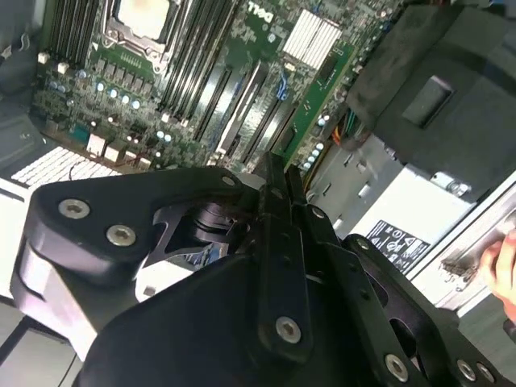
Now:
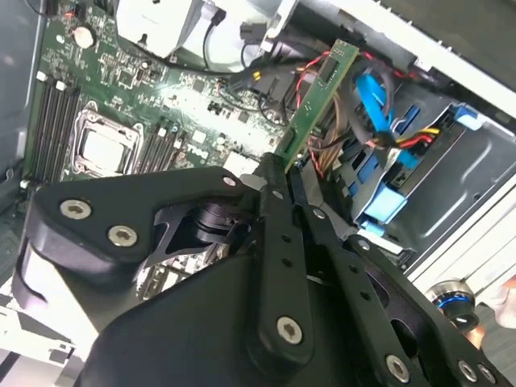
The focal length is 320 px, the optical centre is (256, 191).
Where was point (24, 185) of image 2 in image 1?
[43, 60]
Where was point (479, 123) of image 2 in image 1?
out of view
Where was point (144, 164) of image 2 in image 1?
[192, 31]
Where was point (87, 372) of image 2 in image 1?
on the gripper
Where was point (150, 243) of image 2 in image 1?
on the gripper
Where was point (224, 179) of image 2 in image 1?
on the gripper
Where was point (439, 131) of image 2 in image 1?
out of view
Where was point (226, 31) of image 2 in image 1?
out of view
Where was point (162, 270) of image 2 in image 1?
hidden
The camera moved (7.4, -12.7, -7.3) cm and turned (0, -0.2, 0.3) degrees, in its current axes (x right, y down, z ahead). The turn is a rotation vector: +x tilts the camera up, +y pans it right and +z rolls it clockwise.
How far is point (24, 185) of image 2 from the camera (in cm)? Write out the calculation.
Same point in image 1: (43, 60)
Lens distortion: small
With the camera's turn undone = (43, 60) rotated by (0, 0.2, -0.3) degrees = (44, 61)
Shift in y = 61 - 185 = -124 px
Pixels from centre = 61 - 191 = -130 px
Depth = (focal length * move down - pixels from centre * move ahead) / shift = (320 * (-12.7) - (-130) * (-7.3)) / (-124) = (-4064 - 949) / (-124) = -5013 / (-124) = 40.4 cm
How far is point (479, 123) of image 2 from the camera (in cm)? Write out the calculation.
Same point in image 1: out of view, so can't triangulate
Estimated depth ~ 20.9 cm
